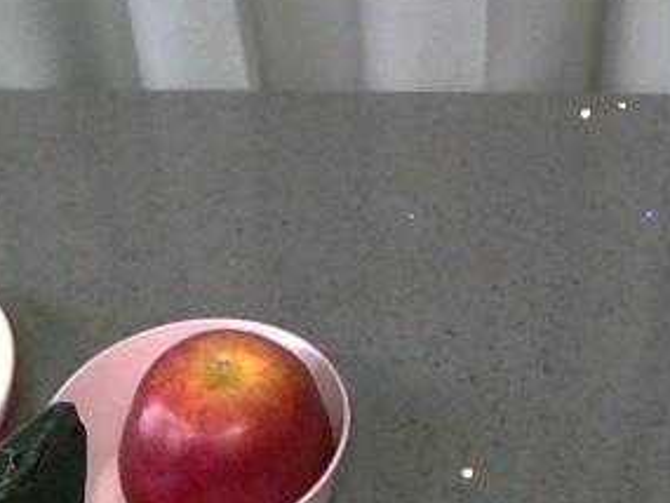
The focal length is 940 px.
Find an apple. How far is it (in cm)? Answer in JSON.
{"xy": [224, 443], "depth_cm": 33.5}
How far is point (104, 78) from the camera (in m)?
0.778
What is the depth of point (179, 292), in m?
0.519
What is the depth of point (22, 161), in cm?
64.9
